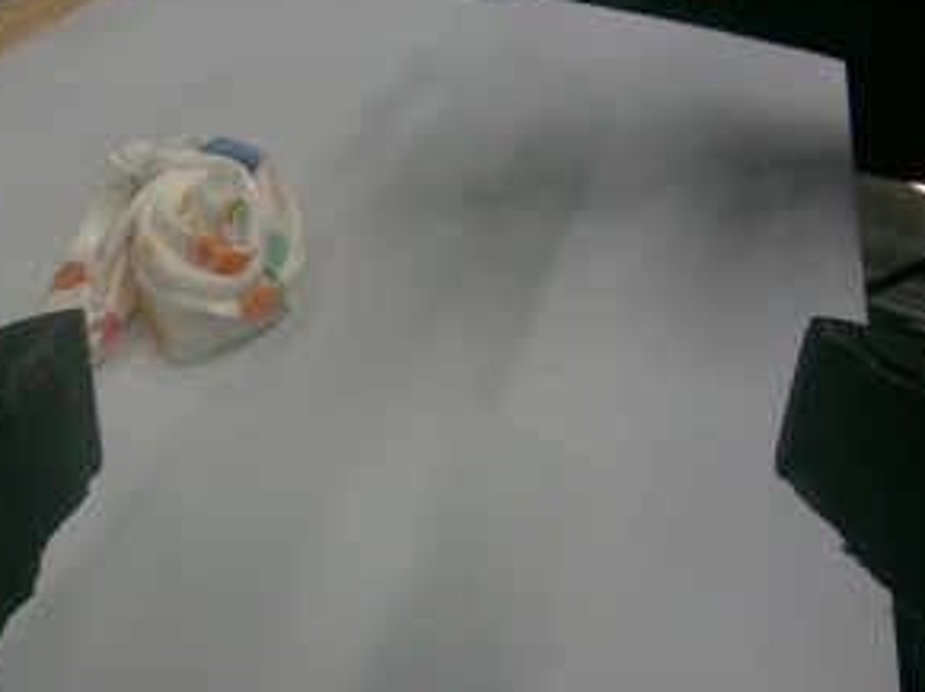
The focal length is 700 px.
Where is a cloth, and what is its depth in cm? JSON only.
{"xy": [186, 243], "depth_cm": 25.2}
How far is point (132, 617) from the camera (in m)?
0.202
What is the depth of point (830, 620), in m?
0.210
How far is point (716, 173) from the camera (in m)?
0.369
